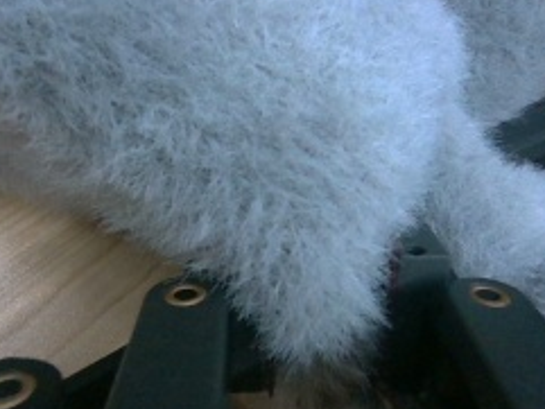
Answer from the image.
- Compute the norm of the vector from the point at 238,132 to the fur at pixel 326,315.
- Close to 3 centimetres.
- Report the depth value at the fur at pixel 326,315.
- I'd say 8 centimetres.
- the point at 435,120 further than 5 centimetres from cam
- yes
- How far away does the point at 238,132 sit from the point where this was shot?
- Maybe 8 centimetres.
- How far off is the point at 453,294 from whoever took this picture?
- Estimated at 7 centimetres.
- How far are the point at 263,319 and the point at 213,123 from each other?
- roughly 3 centimetres
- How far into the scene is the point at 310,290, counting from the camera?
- The depth is 8 centimetres.
